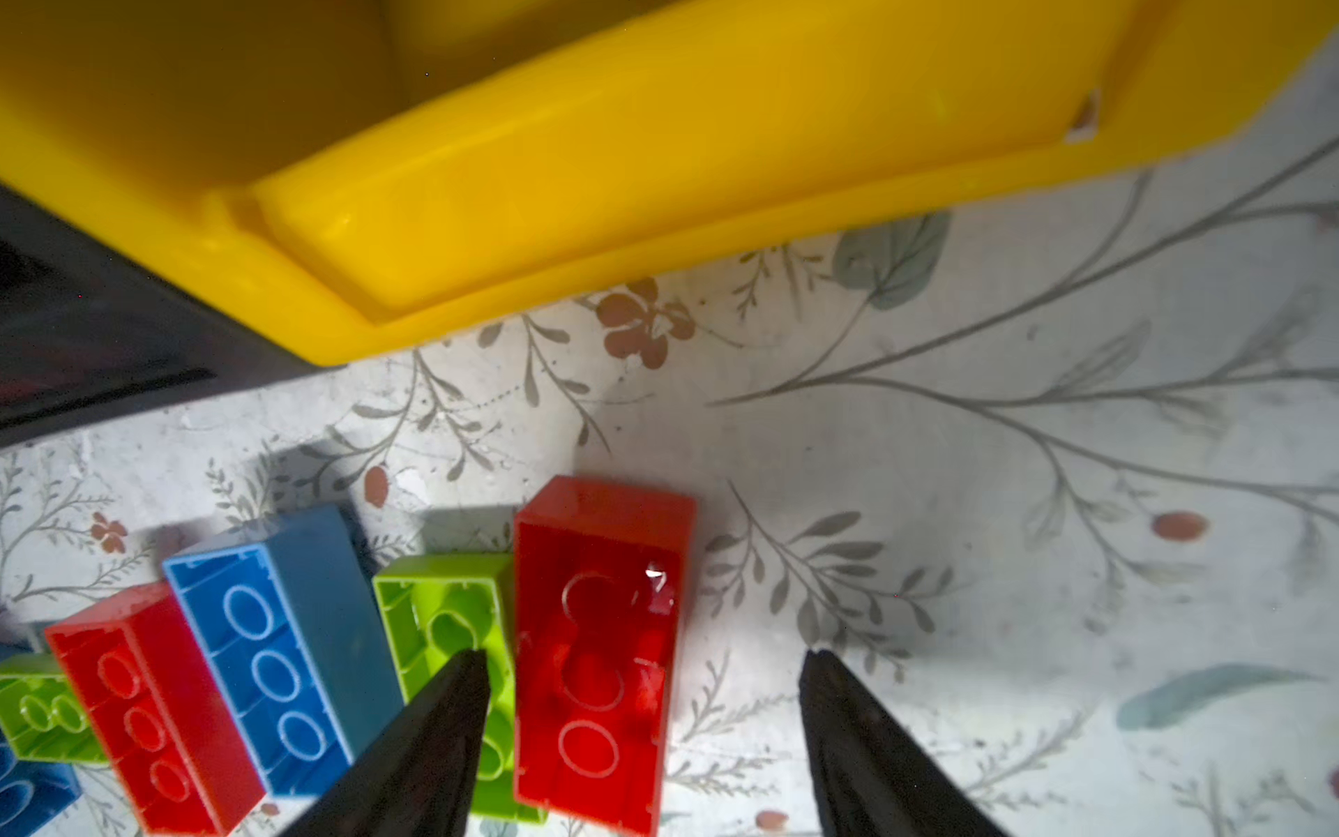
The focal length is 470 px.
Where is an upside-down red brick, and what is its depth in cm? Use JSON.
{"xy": [593, 637], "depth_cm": 9.0}
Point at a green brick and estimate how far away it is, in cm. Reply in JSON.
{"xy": [441, 609], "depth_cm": 11.0}
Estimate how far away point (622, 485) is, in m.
0.105
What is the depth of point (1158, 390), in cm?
8.1
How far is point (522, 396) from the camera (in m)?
0.105
